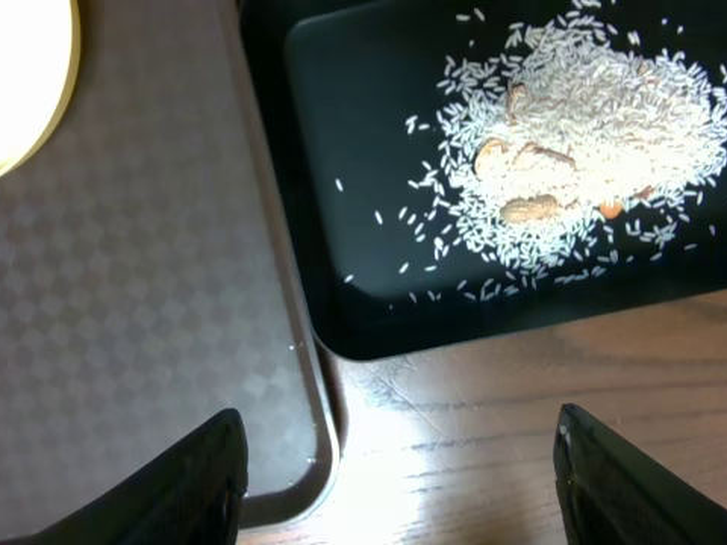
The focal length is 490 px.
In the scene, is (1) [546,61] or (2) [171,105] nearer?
(1) [546,61]

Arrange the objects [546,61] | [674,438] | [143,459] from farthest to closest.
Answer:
1. [143,459]
2. [674,438]
3. [546,61]

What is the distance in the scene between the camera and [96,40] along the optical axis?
10.67 inches

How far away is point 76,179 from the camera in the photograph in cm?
28.3

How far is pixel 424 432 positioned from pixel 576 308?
11.1cm

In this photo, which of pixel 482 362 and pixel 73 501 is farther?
pixel 73 501

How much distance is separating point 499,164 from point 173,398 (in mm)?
229

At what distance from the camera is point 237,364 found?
11.34 inches

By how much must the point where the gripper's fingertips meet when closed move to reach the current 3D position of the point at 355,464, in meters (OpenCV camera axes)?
(-0.010, 0.079, 0.197)

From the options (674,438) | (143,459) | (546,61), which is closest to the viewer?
(546,61)

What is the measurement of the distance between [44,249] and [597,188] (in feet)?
1.018

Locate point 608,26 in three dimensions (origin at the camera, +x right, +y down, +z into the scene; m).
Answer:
(0.125, -0.125, 0.241)

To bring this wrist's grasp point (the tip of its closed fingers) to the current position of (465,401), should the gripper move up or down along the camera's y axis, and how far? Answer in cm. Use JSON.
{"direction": "down", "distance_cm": 4.0}

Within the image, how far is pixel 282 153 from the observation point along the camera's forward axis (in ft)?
0.852

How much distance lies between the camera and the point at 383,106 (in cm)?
25.9

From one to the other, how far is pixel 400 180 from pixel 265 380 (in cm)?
13.7

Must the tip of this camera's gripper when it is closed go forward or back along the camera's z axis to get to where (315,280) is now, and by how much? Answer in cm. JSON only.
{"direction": "forward", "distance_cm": 17.0}

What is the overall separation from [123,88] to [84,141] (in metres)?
0.037

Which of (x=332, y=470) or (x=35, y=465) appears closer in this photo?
(x=332, y=470)

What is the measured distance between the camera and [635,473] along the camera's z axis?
6.3 centimetres

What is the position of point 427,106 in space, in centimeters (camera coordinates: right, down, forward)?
(3.4, -8.7, 25.7)

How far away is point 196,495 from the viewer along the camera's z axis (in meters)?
0.079

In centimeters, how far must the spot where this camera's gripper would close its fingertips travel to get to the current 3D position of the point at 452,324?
17.5

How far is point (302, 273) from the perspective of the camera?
0.260 m

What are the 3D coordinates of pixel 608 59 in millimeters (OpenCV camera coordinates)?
(125, -109, 243)

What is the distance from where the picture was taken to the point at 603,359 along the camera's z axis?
0.269 m

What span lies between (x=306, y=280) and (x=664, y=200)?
7.63 inches
